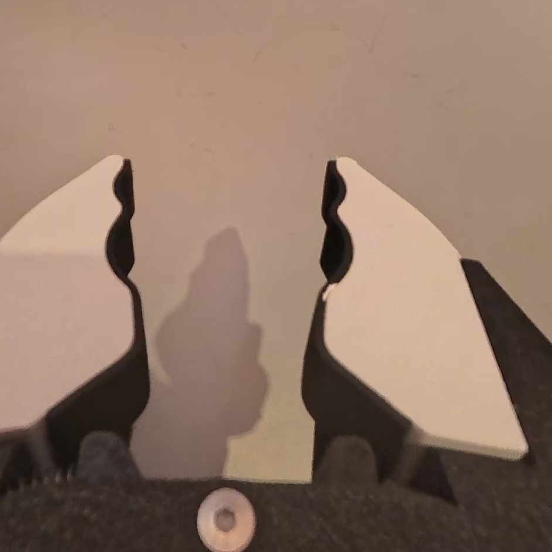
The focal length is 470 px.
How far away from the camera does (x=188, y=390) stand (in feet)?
0.706

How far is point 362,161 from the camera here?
26.3cm

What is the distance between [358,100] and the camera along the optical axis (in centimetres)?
27.4

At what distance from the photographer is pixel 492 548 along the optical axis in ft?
0.182

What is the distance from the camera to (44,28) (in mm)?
243

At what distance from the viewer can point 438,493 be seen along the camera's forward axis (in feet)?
0.220

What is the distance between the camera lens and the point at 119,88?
0.801 ft

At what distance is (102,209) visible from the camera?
9.8 cm

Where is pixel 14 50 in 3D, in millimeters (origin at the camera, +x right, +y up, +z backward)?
(-149, 129, -236)

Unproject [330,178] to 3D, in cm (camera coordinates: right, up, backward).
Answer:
(1.3, 2.6, -12.0)

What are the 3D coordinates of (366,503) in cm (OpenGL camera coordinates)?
(0.9, -2.3, -5.7)

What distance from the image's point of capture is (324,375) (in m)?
0.075
